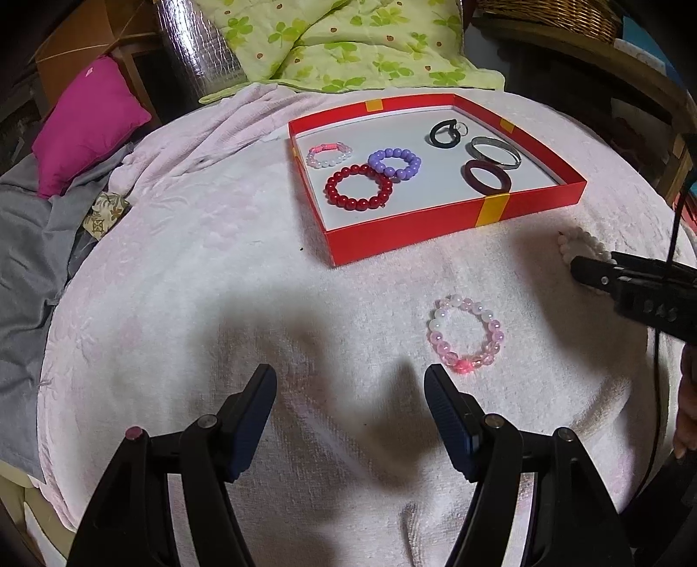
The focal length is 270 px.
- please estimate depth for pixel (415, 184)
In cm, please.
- 21.5 centimetres
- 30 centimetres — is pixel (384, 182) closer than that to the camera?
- yep
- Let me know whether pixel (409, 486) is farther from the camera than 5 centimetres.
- yep
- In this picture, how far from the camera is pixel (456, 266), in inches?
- 6.6 inches
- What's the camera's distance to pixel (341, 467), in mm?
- 117 millimetres
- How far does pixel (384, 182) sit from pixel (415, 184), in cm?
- 2.8 centimetres
